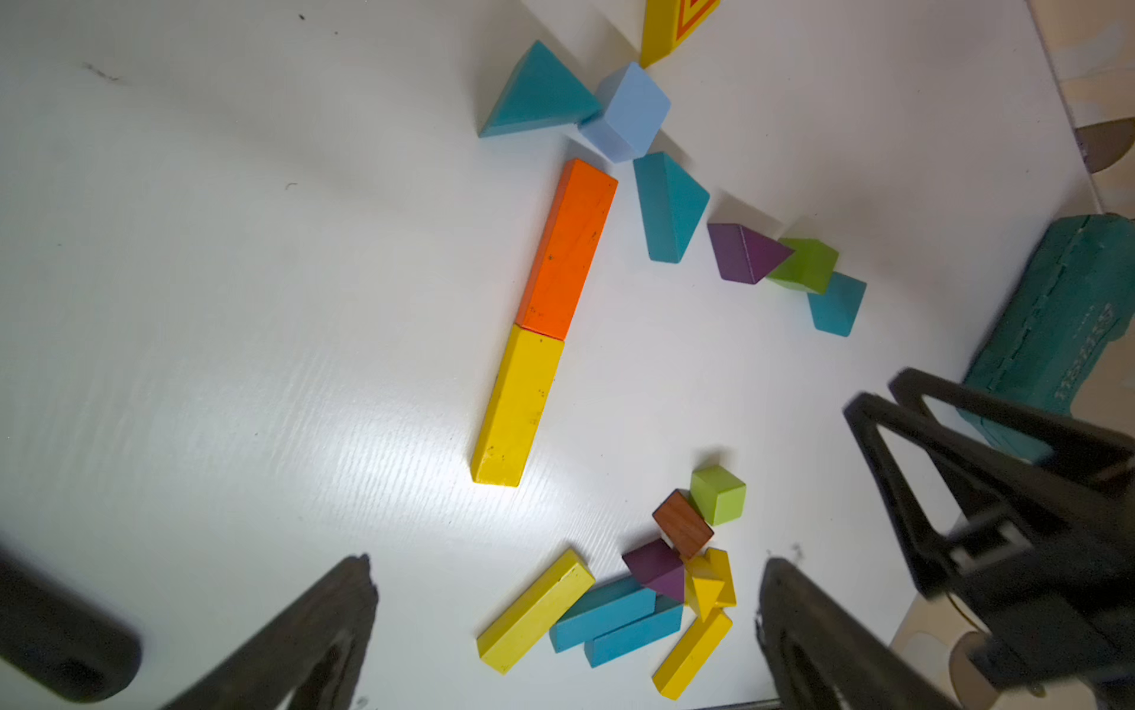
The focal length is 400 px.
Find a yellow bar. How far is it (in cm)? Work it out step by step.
Position in the image: (561, 585)
Edge pixels: (519, 597), (550, 628)
Size in pixels = √((550 − 519)² + (628 − 597)²) = 44 px
Real size ≈ 3.2 cm
Depth = focal length × real size / size in pixels = 400 × 3.2 / 44 = 29.1 cm
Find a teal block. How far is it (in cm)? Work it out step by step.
Position in the image: (671, 196)
Edge pixels: (641, 212), (708, 200)
Size in pixels = √((708 − 641)² + (212 − 200)²) = 68 px
Real size ≈ 3.8 cm
Depth = focal length × real size / size in pixels = 400 × 3.8 / 68 = 22.4 cm
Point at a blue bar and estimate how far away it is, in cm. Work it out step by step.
Position in the image: (660, 625)
Edge pixels: (584, 649), (683, 608)
Size in pixels = √((683 − 584)² + (649 − 608)²) = 107 px
Real size ≈ 9.1 cm
Depth = focal length × real size / size in pixels = 400 × 9.1 / 107 = 34.0 cm
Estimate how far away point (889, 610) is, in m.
0.568
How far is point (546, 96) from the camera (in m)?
0.178
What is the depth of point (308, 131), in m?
0.171
